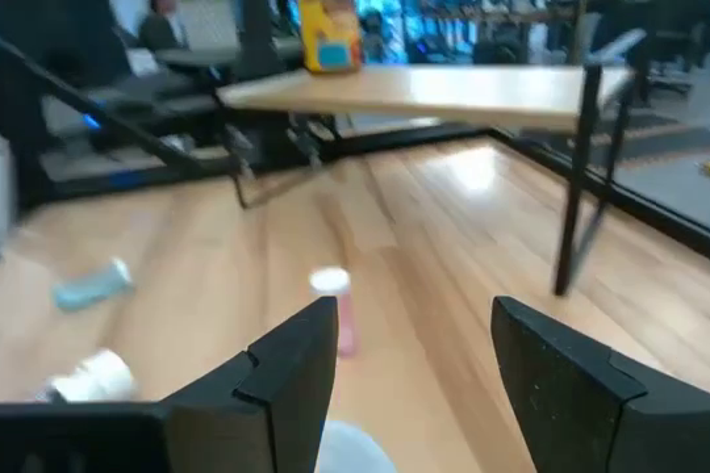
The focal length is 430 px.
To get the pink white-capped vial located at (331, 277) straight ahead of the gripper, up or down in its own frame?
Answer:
down
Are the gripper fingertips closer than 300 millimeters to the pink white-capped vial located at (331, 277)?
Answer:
yes
